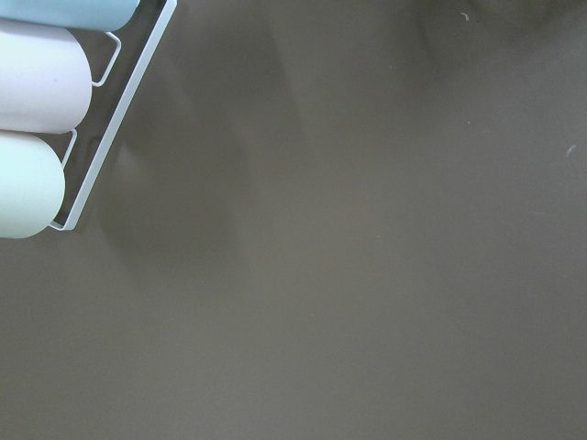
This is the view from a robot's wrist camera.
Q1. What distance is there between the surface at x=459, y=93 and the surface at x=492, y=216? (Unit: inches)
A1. I get 4.0 in.

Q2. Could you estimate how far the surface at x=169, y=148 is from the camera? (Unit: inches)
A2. Maybe 14.4 in.

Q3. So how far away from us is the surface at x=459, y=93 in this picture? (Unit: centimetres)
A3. It's about 33.8 cm away.

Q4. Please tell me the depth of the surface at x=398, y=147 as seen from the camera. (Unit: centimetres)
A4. About 34.3 cm.

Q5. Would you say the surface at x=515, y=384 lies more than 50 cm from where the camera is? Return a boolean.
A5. false

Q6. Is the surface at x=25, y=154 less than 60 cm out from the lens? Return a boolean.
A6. true

